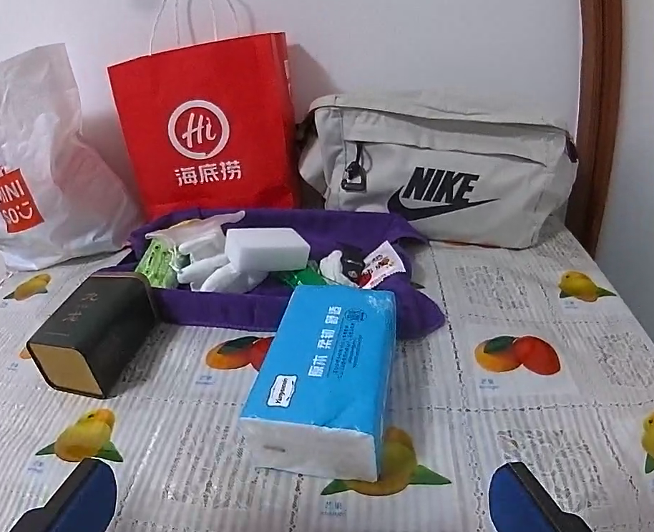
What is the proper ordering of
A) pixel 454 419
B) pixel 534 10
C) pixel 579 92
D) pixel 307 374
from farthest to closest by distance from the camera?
pixel 579 92, pixel 534 10, pixel 454 419, pixel 307 374

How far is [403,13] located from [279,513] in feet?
2.175

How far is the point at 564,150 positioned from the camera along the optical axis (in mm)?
527

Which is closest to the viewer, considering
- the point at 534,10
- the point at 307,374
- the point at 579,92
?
the point at 307,374

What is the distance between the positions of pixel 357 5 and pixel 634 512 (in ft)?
2.269

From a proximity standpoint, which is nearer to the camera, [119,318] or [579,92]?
[119,318]

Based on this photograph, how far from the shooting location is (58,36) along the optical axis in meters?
0.579

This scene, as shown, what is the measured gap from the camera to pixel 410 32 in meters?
0.606

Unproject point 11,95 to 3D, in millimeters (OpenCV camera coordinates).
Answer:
(-403, -245, 440)

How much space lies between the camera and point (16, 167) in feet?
1.580

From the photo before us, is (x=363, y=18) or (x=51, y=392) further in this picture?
(x=363, y=18)

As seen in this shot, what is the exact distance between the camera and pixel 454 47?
61.5 cm

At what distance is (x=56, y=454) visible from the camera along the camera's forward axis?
0.293m

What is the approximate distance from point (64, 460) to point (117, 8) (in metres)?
0.656

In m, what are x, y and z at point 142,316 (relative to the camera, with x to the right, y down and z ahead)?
(-0.185, 0.046, 0.412)

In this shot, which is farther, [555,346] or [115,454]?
[555,346]

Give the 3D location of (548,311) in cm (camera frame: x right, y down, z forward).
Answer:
(23.9, 4.1, 43.2)

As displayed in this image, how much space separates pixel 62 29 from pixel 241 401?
683mm

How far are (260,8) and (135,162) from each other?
11.81 inches

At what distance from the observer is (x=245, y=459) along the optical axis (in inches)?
11.63

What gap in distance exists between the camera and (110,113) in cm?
65.3

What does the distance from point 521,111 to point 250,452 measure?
20.52 inches

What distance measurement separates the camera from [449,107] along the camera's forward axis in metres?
0.542
